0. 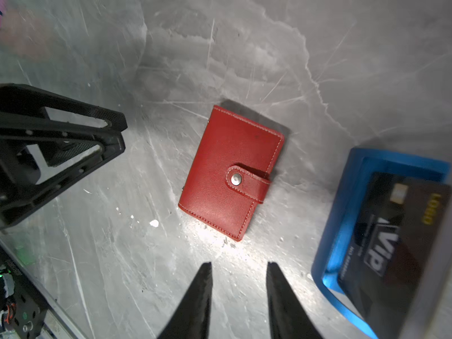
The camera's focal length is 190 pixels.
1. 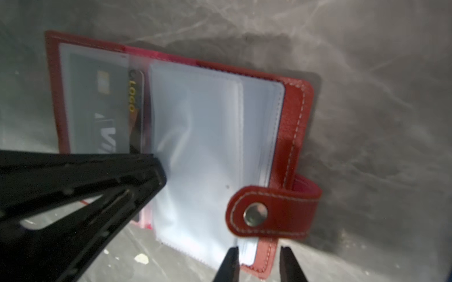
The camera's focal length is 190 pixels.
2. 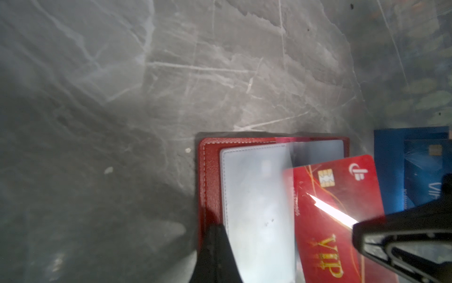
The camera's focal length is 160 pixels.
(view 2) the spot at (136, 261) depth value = 80 mm
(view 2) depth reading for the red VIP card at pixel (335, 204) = 110 mm
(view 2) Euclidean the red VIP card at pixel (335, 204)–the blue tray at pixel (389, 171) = 143 mm
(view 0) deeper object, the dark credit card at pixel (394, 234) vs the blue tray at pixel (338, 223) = The blue tray
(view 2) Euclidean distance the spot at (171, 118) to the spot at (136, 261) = 70 mm
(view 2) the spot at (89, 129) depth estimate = 71 mm
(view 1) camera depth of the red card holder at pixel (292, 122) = 83 mm
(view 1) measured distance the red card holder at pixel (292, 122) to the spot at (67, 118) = 135 mm
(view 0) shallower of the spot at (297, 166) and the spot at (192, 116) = The spot at (297, 166)
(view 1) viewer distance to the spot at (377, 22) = 66 mm
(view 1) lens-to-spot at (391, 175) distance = 73 mm
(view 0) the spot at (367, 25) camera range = 142 mm
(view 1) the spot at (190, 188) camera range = 110 mm
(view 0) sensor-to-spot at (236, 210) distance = 177 mm
